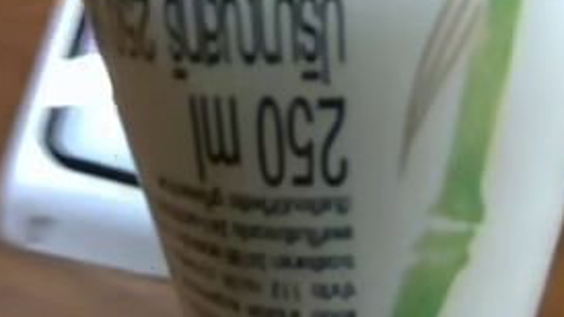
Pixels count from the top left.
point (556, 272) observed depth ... 17.1 inches
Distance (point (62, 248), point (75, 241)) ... 0.5 inches
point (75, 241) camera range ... 13.2 inches
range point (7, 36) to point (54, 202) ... 4.9 inches
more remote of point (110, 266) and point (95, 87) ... Point (110, 266)
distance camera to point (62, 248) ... 13.6 inches
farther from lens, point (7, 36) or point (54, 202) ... Point (7, 36)
